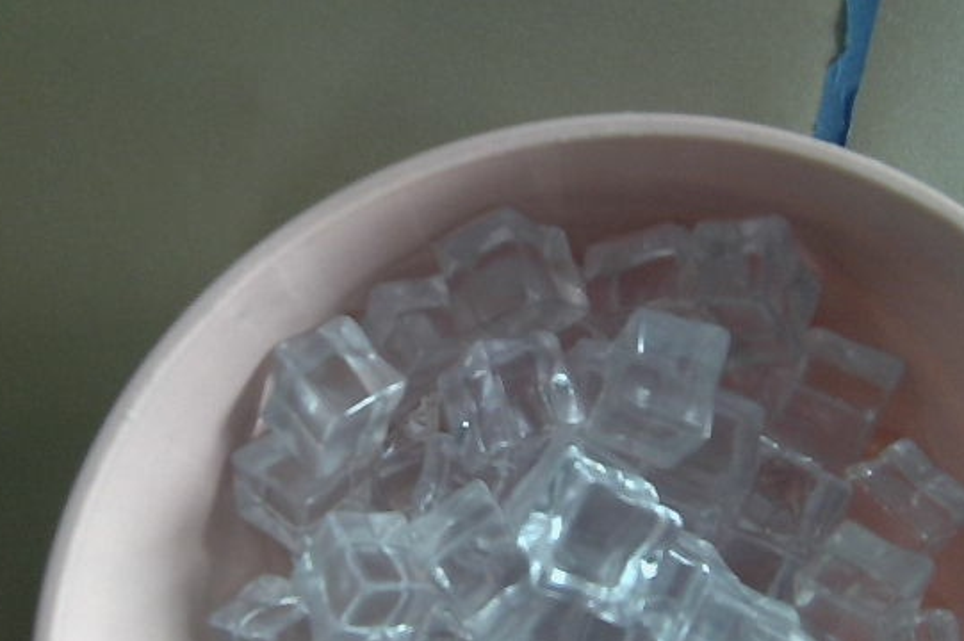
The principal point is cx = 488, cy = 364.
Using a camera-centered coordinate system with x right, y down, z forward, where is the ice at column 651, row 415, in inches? [1.2, 0.4, 6.3]
